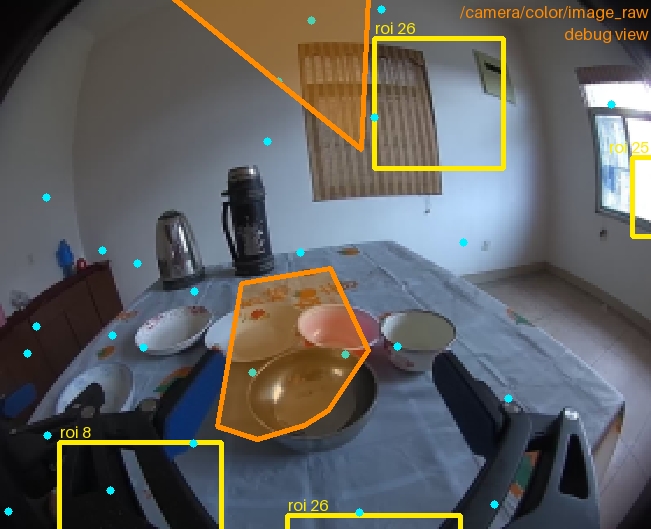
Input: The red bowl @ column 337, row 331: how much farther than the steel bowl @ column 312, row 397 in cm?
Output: 14
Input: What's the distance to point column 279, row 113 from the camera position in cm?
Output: 167
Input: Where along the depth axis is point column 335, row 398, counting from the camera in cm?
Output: 24
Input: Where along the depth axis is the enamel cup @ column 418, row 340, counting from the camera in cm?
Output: 36
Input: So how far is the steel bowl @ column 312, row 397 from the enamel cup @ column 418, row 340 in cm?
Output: 20
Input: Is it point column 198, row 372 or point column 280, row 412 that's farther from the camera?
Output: point column 280, row 412
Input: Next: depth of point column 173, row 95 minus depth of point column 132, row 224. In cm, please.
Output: -33
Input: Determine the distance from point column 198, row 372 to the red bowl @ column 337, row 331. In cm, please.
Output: 31
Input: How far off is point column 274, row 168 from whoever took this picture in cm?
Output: 182
